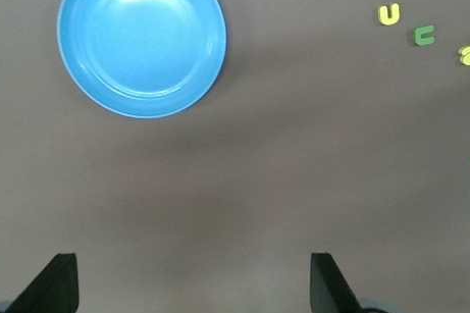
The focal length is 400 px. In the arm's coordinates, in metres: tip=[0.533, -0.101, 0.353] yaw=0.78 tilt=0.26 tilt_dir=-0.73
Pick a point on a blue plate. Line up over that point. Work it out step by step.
Blue plate: at (143, 29)
Spot straight below the gripper: (206, 69)
Error right in the image ≈ -0.077 m
Error up in the image ≈ 0.049 m
Image right, in the arm's axes = (cos(yaw), sin(yaw)) = (cos(0.78), sin(0.78)) = (0.711, 0.703)
Image up, in the arm's axes = (-sin(yaw), cos(yaw)) = (-0.703, 0.711)
Move = error right × image right + error up × image up = -0.077 × (0.711, 0.703) + 0.049 × (-0.703, 0.711) = (-0.089, -0.019) m
Goal = tip + move = (0.533, -0.101) + (-0.089, -0.019) = (0.444, -0.120) m
Distance to move = √((-0.089)² + (-0.019)²) = 0.091 m
Lined up already (within 0.02 m)? 0.091 ≥ 0.02, so no
